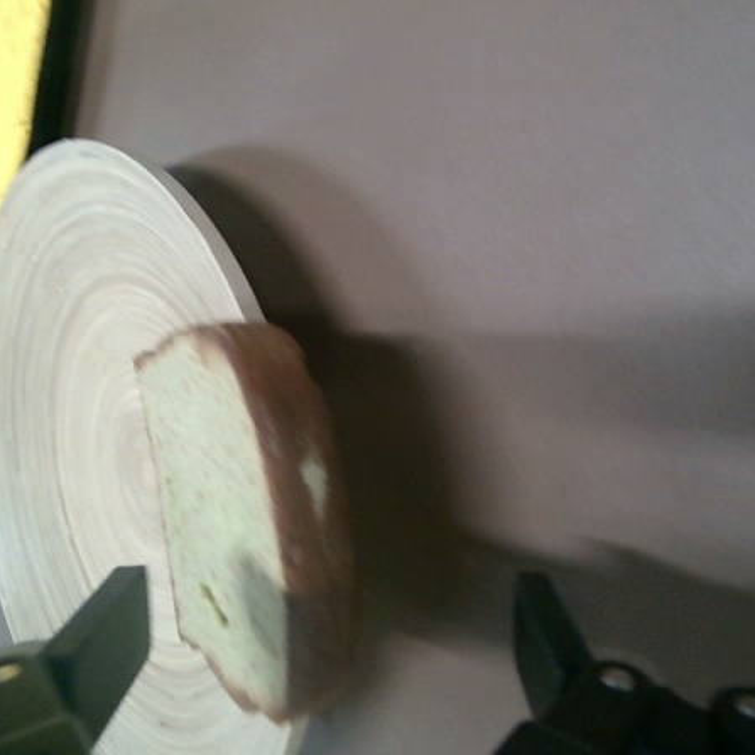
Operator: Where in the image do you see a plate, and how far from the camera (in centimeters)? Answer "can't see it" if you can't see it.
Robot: (48, 401), 37 cm
